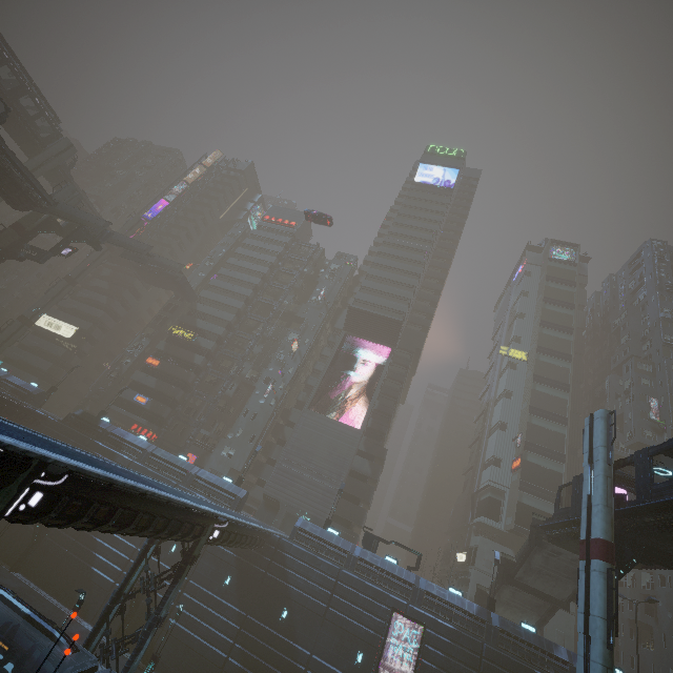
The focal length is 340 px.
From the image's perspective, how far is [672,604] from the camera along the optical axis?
3869 cm

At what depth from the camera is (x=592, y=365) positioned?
74.4m

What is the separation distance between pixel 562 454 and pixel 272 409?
43014 millimetres

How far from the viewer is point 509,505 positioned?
1873 inches

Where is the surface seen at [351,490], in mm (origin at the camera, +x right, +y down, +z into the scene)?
(2069, 20902, 45656)

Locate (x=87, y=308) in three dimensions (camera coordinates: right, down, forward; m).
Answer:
(-47.28, -5.30, 63.97)

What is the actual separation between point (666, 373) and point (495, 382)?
24.4 meters

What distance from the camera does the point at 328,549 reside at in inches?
1209

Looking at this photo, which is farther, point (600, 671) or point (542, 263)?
point (542, 263)

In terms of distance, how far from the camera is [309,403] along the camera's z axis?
4988 cm

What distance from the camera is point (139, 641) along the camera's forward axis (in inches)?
667

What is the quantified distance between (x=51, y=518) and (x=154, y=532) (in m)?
5.98

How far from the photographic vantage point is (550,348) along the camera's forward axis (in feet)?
193

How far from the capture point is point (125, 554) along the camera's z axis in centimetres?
3108

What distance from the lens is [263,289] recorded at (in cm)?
6225

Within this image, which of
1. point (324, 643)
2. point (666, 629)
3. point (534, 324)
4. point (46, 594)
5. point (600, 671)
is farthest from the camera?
point (534, 324)

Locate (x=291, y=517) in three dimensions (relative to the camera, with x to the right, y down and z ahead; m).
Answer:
(-5.56, 22.56, 41.84)

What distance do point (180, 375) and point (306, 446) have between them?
22.8 meters

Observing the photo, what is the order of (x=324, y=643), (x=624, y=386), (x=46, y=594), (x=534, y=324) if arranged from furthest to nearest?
1. (x=534, y=324)
2. (x=624, y=386)
3. (x=46, y=594)
4. (x=324, y=643)

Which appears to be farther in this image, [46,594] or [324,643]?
[46,594]

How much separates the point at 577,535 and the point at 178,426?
4902 cm

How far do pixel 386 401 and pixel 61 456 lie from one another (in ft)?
154
